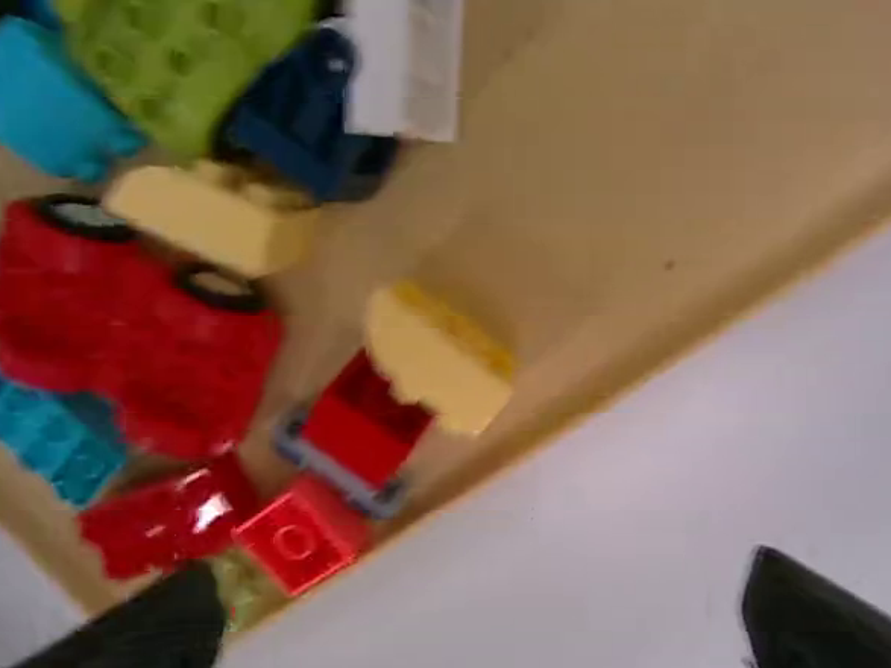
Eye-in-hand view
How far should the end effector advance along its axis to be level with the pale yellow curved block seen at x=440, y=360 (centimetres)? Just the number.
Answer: 8.0
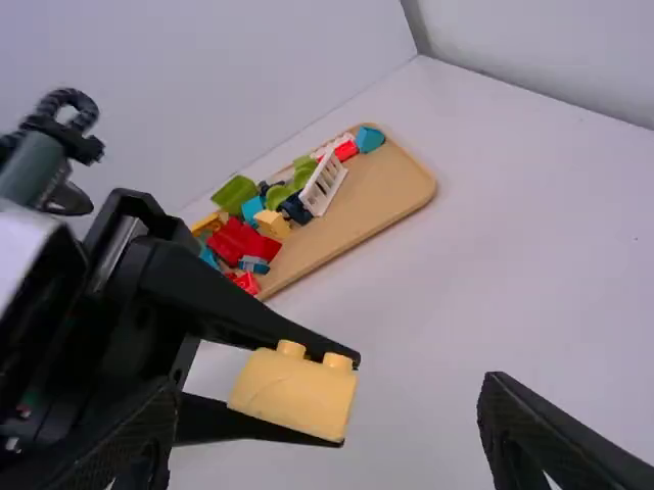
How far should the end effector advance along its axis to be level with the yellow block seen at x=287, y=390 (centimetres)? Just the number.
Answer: 1.8
